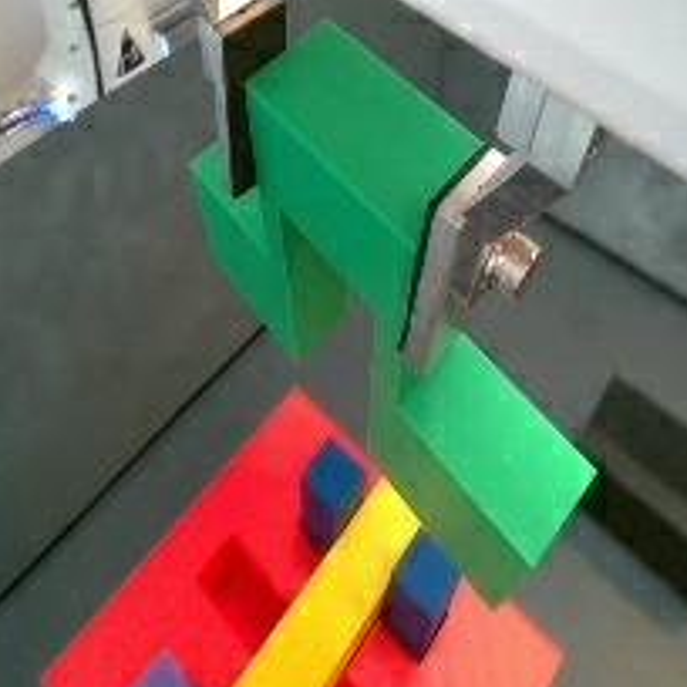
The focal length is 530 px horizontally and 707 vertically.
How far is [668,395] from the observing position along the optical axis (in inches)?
19.86

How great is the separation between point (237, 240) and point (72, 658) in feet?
0.784

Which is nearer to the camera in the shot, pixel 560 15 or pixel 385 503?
pixel 560 15

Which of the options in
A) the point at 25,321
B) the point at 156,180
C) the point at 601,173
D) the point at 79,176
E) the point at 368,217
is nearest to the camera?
the point at 368,217

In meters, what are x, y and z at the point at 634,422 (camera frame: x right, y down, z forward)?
(0.243, 0.050, 0.459)

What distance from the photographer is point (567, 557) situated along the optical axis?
1.387ft

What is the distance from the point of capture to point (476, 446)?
0.169m

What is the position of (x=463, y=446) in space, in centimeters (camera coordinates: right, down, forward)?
(3.7, 2.4, 16.9)

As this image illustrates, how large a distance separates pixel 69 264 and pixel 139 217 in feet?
0.219

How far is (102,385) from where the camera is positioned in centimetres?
42.3

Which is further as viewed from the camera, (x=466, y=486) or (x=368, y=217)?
(x=466, y=486)

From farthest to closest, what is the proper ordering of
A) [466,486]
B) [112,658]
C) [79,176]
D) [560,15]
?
[79,176]
[112,658]
[466,486]
[560,15]

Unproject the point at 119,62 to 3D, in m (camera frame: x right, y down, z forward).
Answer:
(-0.235, -0.222, 0.535)

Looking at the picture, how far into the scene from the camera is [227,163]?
16.5 centimetres

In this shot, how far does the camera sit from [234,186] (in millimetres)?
169

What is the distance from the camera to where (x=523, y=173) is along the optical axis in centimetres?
10.2

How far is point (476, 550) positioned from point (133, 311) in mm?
351

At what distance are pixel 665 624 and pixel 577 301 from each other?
24.5 centimetres

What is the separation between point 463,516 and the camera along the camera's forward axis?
17.3 cm

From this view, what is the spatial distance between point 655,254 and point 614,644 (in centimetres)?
31.8

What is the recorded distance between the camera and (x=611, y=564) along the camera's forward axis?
1.383 ft

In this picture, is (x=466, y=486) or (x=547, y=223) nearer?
(x=466, y=486)

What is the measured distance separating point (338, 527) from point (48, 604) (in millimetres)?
234
